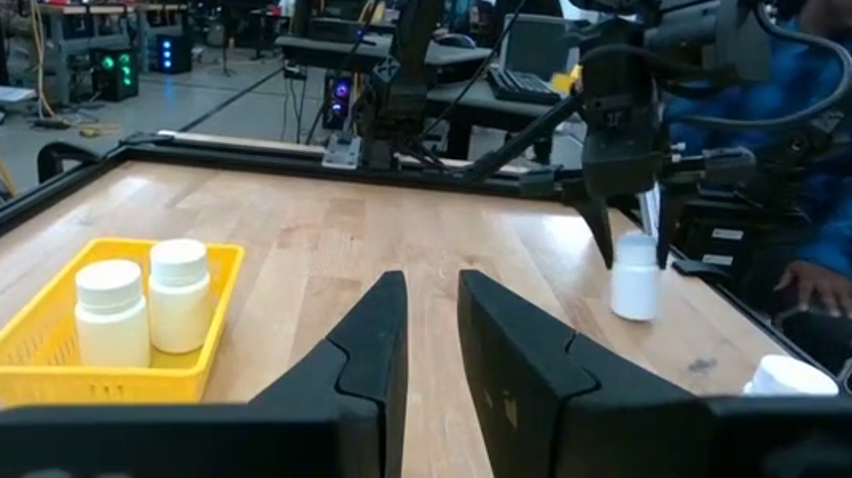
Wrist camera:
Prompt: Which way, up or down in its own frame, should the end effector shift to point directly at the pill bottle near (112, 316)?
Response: You'd move down.

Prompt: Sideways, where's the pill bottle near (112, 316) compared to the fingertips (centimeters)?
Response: From here, 17 cm to the left.

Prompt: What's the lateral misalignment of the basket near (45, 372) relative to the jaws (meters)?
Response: I'd say 0.18 m to the left.

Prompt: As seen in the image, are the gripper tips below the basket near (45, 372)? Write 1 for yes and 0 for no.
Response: 0.

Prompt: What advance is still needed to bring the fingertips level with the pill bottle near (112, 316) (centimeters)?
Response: 17 cm.

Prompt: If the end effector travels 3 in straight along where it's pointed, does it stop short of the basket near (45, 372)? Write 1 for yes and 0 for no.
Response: 1

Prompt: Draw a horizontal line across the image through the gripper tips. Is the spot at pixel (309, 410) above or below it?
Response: The spot at pixel (309, 410) appears below the gripper tips in the image.

